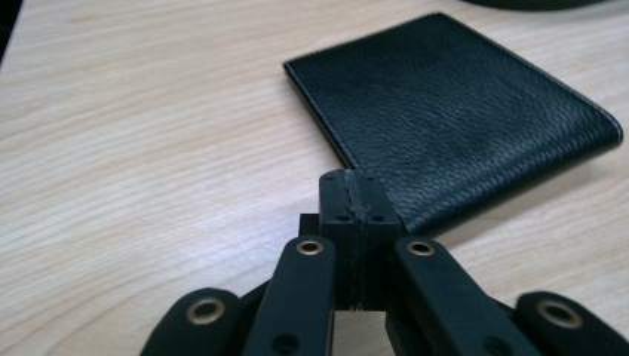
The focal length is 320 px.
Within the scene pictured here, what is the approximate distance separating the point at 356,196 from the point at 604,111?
0.12m

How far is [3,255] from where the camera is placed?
0.416 ft

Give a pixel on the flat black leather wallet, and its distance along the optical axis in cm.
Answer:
(451, 111), 13.4 cm

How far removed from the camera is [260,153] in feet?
0.49

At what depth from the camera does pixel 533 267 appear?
0.368 feet

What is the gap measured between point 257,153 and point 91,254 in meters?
0.08

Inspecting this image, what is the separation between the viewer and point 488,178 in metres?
0.11

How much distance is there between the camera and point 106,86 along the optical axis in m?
0.18

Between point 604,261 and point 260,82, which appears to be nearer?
point 604,261

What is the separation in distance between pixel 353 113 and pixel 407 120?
23mm

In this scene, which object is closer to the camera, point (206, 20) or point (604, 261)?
point (604, 261)

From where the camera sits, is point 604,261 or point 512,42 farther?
point 512,42

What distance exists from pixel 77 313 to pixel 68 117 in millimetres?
108

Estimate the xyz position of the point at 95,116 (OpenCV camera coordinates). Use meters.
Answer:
(-0.116, -0.033, 0.168)

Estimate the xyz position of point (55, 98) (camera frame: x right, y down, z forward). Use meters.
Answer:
(-0.145, -0.045, 0.179)

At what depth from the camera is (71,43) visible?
8.22 inches

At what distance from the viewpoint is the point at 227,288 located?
0.376 ft

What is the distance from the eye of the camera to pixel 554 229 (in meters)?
0.12
